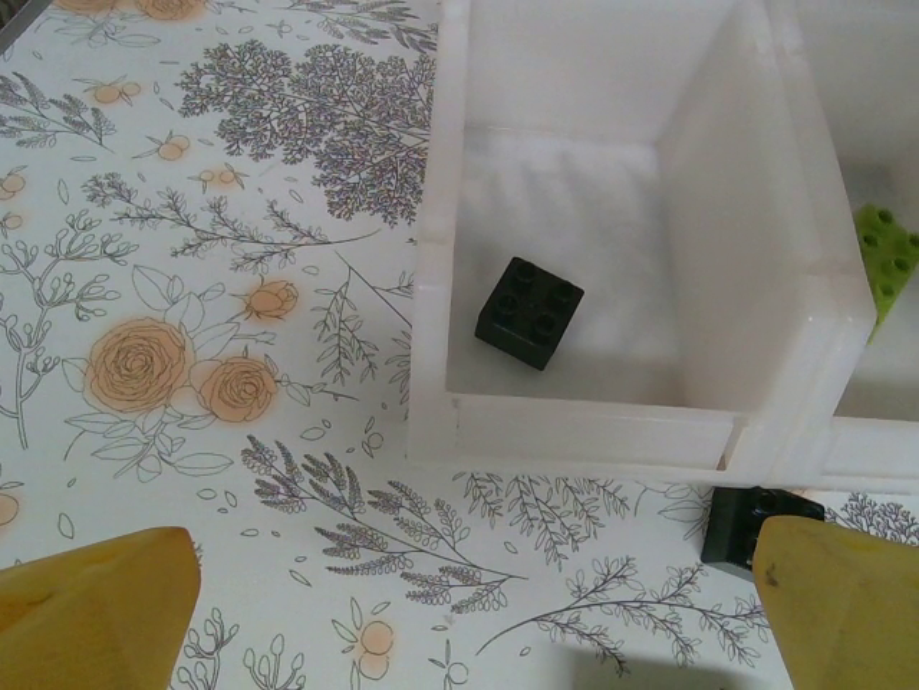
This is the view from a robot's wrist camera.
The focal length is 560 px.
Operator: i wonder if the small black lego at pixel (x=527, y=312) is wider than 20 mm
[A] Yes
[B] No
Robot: A
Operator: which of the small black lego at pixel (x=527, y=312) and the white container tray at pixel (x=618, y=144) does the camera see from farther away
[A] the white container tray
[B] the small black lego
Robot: A
